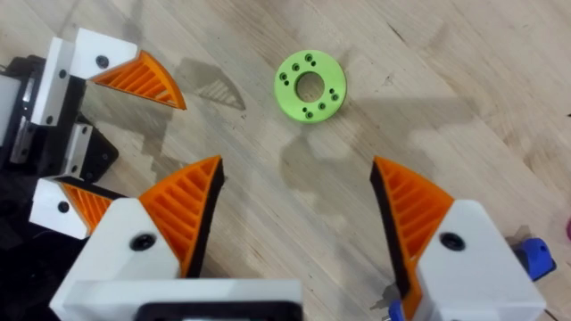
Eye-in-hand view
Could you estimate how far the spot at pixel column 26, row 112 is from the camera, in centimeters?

26.5 centimeters.

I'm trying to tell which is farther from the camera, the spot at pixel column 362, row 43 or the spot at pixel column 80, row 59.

The spot at pixel column 362, row 43.

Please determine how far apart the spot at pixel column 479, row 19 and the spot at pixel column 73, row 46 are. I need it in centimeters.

42.2 centimeters.

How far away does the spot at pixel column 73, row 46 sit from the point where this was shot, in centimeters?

27.4 centimeters.

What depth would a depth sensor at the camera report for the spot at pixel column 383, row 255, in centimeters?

44.6 centimeters.

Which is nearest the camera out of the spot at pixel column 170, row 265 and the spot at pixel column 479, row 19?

The spot at pixel column 170, row 265.

